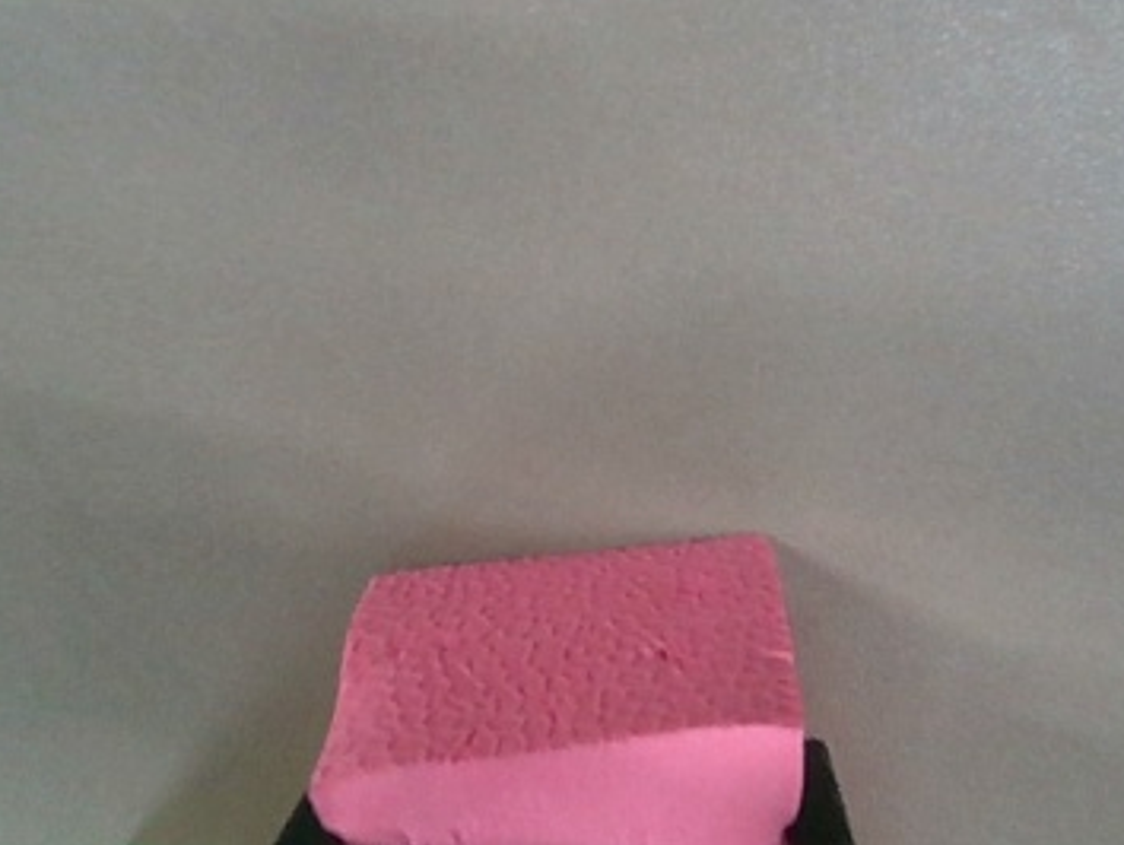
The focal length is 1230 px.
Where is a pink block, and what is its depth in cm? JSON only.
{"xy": [557, 776], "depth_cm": 13.1}
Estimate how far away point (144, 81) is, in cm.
17.1
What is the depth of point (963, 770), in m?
0.193
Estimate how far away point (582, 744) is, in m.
0.131
